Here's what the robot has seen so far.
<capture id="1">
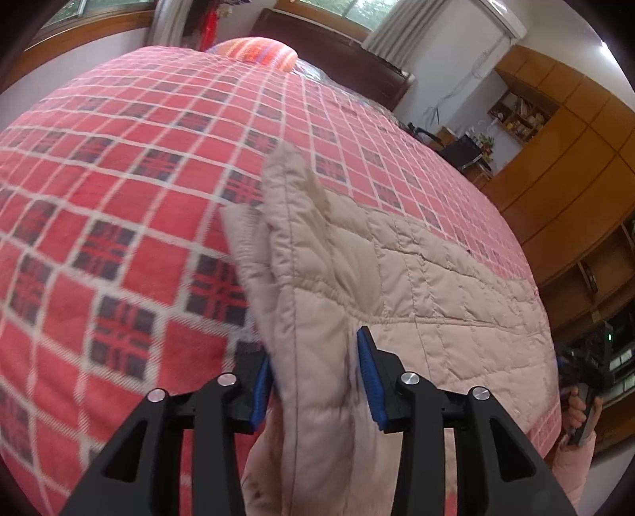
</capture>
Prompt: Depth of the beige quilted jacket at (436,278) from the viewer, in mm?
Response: 209 mm.

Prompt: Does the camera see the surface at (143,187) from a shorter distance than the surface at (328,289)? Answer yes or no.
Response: No.

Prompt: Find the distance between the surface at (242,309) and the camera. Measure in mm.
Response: 154 mm.

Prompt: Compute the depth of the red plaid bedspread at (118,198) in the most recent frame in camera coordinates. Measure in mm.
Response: 145 mm.

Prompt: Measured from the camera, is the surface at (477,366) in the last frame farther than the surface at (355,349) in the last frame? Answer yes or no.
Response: Yes.

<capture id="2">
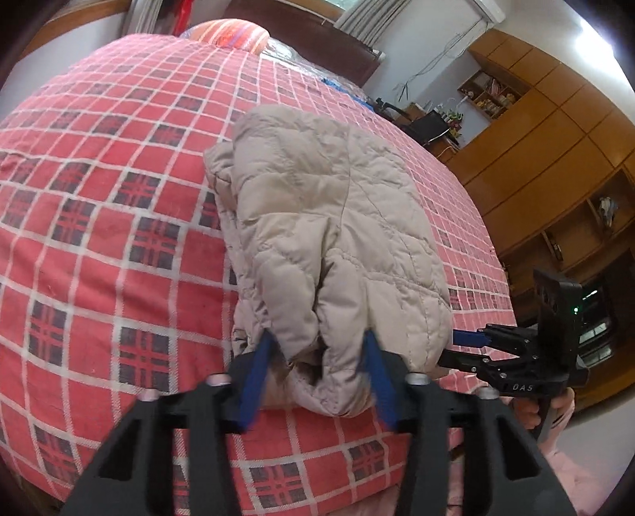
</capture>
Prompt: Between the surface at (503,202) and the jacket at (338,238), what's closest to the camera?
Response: The jacket at (338,238).

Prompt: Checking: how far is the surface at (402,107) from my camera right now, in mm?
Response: 2548 mm.

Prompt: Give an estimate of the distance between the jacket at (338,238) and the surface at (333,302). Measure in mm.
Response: 44 mm.

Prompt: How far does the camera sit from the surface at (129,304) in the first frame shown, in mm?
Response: 118 mm.

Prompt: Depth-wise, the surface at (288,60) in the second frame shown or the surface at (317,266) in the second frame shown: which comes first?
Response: The surface at (317,266) in the second frame shown.

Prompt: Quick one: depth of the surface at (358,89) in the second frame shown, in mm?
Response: 2108 mm.

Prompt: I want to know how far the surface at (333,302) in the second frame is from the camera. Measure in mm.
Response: 126 mm.

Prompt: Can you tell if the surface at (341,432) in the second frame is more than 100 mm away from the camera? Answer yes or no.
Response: Yes.

